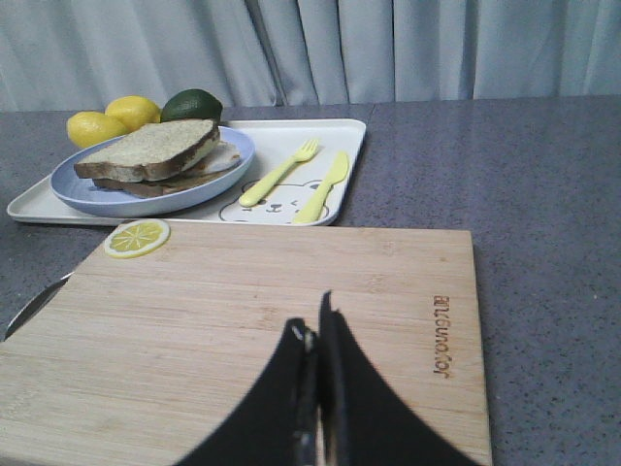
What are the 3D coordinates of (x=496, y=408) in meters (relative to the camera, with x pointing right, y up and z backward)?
(0.105, -0.106, -0.275)

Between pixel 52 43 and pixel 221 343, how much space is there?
0.72 metres

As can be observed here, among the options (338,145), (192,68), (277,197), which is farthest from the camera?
(192,68)

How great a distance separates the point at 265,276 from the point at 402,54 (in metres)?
0.45

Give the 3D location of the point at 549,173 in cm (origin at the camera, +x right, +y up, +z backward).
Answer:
(24.2, 5.1, -49.2)

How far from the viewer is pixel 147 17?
745mm

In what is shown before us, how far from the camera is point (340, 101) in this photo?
74.6cm

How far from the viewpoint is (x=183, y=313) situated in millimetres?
352

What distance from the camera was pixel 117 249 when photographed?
0.43 meters

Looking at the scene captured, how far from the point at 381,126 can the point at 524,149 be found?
7.39 inches

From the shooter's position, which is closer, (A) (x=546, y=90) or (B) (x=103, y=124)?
(B) (x=103, y=124)

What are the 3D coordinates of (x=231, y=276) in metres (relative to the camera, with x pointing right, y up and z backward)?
(-0.067, -0.043, -0.382)

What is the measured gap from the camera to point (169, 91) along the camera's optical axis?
2.651ft

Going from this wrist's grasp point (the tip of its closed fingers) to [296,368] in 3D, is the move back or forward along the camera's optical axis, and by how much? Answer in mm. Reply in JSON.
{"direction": "back", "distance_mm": 29}

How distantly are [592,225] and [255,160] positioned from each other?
37.1 centimetres

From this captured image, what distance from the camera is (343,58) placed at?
71.6cm

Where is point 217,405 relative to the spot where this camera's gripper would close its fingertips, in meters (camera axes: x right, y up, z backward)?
(-0.057, -0.075, -0.164)

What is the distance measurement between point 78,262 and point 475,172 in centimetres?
41.1

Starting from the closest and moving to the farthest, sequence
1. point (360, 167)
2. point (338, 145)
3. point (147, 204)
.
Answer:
point (147, 204) → point (360, 167) → point (338, 145)

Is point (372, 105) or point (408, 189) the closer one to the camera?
point (408, 189)

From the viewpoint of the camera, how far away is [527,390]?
0.28 meters

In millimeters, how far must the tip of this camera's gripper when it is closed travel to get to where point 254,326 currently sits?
221

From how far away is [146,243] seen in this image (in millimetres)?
431

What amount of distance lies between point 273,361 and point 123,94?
2.785 ft

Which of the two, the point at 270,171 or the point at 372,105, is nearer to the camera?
the point at 270,171

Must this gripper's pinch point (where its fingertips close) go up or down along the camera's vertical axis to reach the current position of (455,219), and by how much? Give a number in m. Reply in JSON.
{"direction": "up", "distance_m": 0.035}

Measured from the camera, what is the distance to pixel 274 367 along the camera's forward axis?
0.09 m
